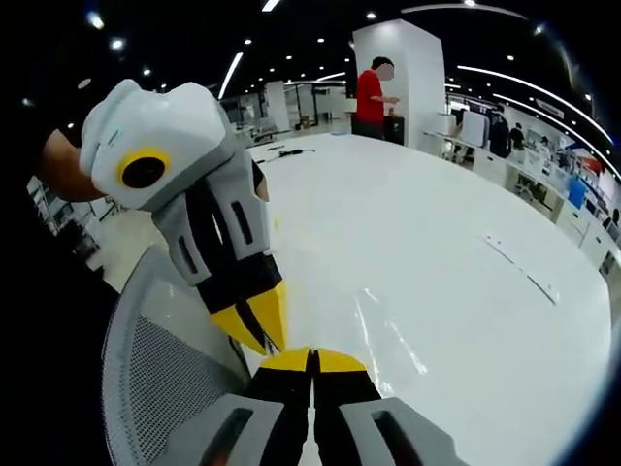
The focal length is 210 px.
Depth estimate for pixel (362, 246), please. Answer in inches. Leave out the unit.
16.4
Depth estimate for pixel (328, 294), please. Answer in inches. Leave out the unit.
13.1
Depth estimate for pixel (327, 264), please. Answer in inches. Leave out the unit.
15.2
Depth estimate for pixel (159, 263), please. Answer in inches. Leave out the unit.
10.2
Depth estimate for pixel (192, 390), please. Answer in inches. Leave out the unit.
6.7
